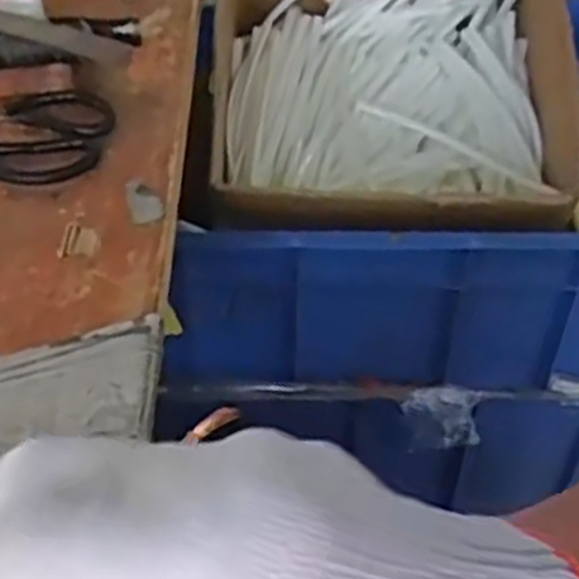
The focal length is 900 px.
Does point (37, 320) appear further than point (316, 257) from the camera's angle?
No

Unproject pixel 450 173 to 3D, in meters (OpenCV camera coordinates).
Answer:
(0.160, -0.115, 0.914)

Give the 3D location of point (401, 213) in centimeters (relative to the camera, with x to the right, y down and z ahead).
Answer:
(9.6, -6.6, 78.3)

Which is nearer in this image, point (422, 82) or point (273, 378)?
point (273, 378)

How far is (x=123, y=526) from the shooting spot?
0.170m

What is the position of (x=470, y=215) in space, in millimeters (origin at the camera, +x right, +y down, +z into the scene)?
(152, -62, 773)

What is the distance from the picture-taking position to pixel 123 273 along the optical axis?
22.80 inches

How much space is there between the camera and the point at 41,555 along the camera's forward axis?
167 millimetres

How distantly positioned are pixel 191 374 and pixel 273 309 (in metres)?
0.118

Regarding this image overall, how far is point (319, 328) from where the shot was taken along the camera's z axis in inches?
32.51

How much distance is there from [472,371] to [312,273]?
0.201m

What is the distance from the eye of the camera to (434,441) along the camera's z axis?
0.892 meters

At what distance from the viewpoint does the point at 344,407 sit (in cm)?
88.1

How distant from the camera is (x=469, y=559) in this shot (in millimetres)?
200

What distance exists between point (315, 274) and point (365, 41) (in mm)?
403

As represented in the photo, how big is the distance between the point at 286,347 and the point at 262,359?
28 mm

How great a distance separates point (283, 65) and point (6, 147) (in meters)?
0.419

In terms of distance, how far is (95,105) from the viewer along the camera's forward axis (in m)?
0.726

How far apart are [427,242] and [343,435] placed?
9.70 inches

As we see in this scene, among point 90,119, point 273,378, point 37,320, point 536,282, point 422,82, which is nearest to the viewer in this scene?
point 37,320

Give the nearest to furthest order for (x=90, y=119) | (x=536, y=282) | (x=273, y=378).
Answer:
1. (x=90, y=119)
2. (x=536, y=282)
3. (x=273, y=378)

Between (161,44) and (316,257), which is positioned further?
(161,44)

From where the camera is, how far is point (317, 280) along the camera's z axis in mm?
780
